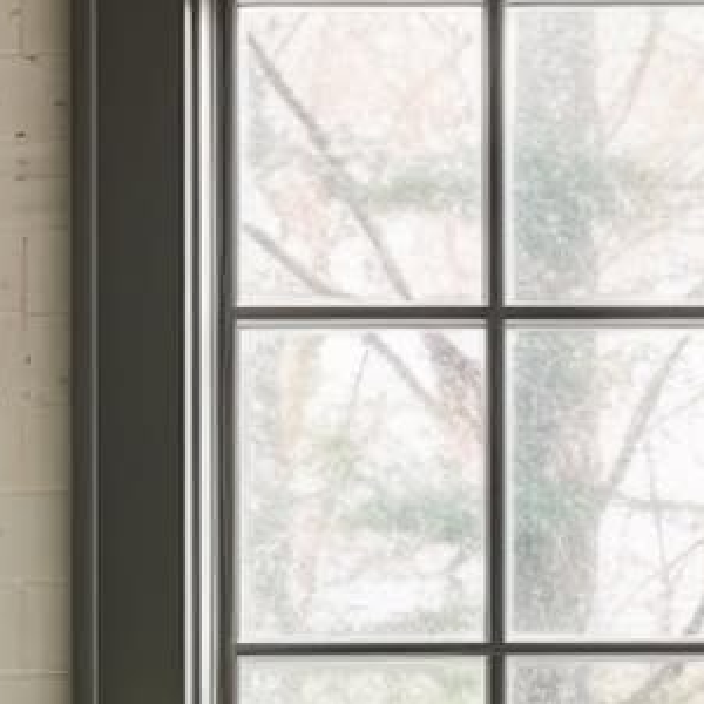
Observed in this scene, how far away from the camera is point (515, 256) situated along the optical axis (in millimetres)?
4941

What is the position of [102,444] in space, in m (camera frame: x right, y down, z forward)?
(-0.26, 0.10, 4.64)

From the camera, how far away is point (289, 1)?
4.93m

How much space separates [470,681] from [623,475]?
29cm

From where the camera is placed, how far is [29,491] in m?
4.67

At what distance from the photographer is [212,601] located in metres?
4.82

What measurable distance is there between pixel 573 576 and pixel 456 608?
0.44 ft

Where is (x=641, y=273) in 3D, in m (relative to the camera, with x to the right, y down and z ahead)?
(0.32, -0.09, 4.95)

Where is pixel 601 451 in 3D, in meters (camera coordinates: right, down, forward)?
(0.28, 0.11, 4.92)

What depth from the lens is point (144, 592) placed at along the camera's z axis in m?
4.62

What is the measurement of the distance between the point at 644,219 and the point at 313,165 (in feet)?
1.23

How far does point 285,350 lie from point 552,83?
425 millimetres

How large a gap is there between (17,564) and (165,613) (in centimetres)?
17

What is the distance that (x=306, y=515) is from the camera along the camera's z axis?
491 centimetres

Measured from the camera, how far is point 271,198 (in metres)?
4.95

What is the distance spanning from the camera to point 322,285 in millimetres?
4935

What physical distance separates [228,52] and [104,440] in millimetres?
521

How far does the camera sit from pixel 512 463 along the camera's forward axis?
193 inches
